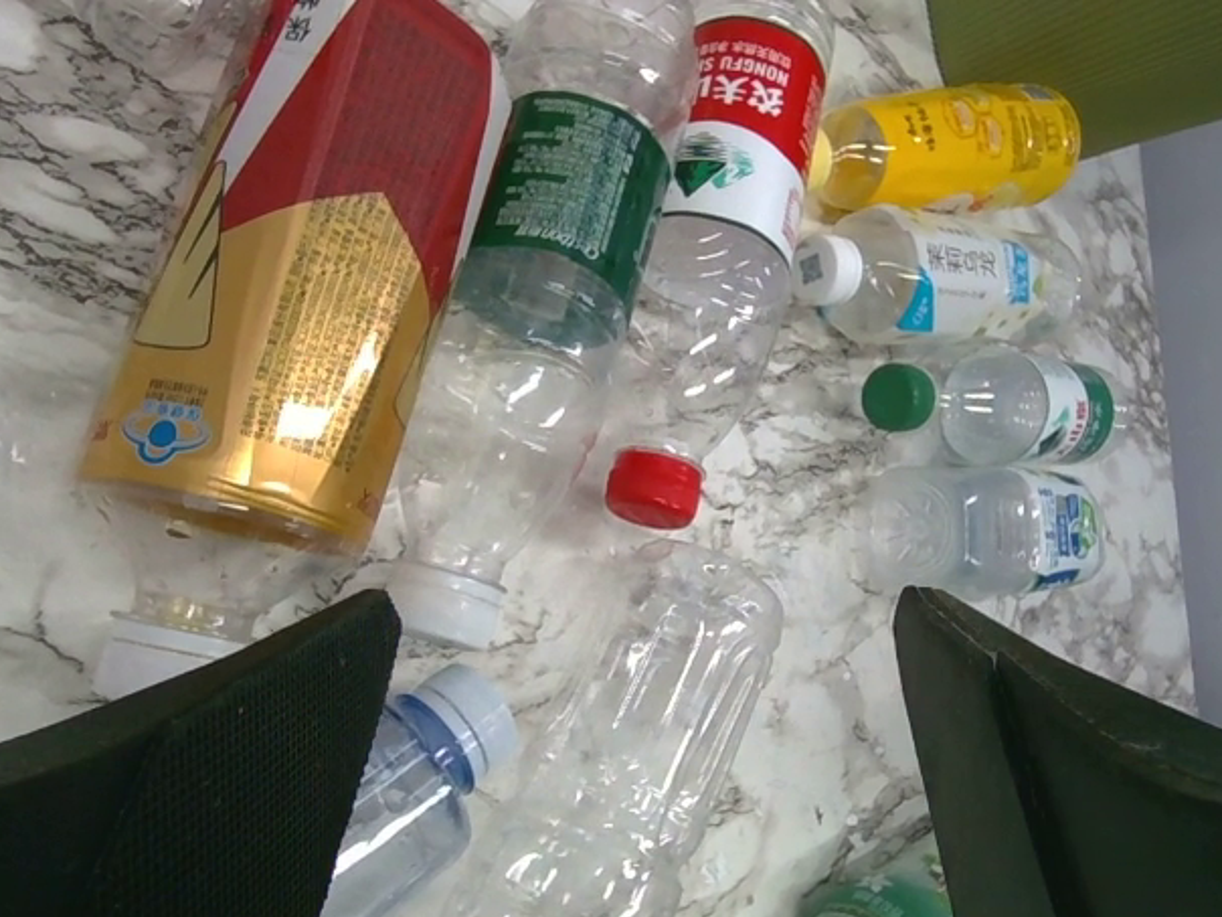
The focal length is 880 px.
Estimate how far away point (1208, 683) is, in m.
0.788
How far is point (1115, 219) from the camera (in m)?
0.722
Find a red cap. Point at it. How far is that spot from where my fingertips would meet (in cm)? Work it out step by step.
Where the fingertips would meet: pixel (642, 606), depth ~ 14.9 cm
Red cap: pixel (656, 480), depth ~ 29.4 cm
Ahead = object depth - fingertip depth = 29.4 - 14.9 = 14.5 cm
Right of the fingertips ~ -0.3 cm
Down from the fingertips ~ -2.4 cm
Distance = sqrt(ahead**2 + right**2 + down**2) = sqrt(14.5**2 + (-0.3)**2 + (-2.4)**2) = 14.7 cm
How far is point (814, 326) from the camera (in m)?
0.429
